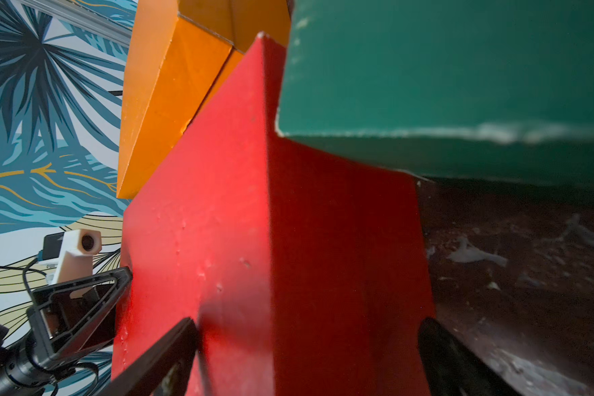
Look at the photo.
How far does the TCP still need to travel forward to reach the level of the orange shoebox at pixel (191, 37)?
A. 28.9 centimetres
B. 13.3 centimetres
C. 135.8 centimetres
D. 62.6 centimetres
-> B
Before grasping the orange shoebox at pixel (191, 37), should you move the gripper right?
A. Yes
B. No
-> B
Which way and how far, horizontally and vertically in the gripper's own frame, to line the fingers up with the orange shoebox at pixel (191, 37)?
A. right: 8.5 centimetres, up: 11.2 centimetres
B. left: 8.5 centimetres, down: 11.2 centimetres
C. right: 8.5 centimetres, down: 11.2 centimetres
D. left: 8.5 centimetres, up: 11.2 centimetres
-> D
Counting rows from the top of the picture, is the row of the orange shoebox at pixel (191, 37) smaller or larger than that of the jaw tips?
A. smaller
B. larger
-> A
